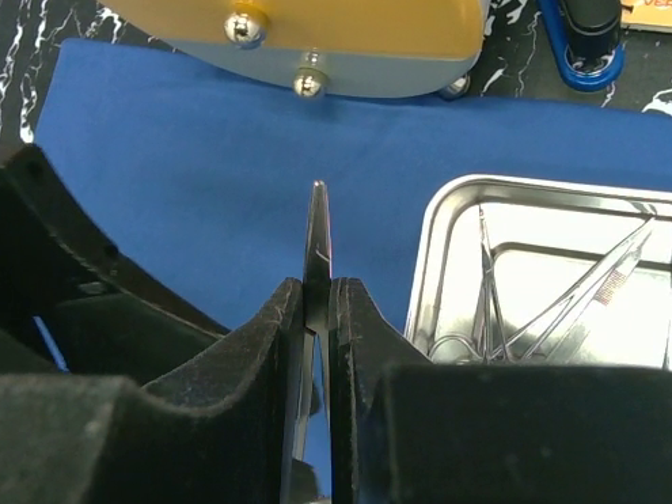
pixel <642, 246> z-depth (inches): 11.8
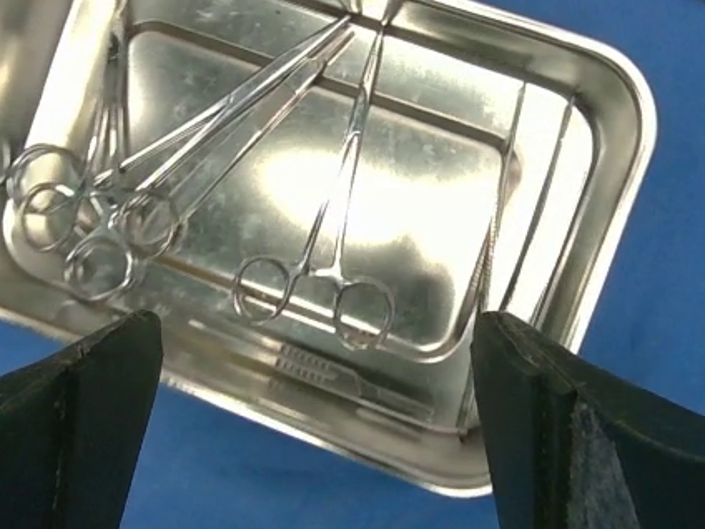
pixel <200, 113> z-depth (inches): 10.5
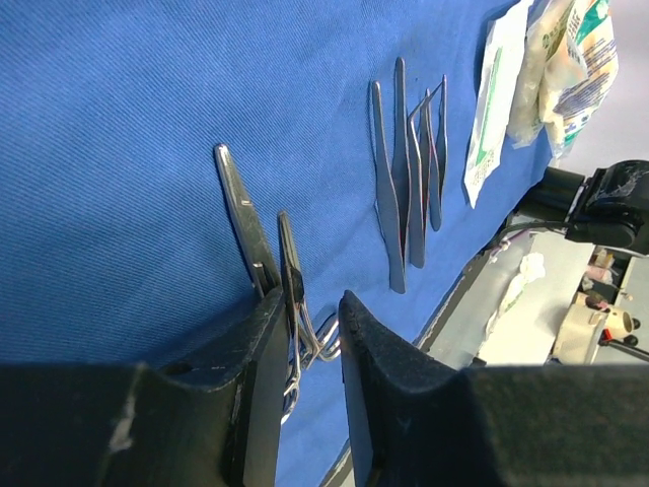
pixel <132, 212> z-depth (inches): 3.6
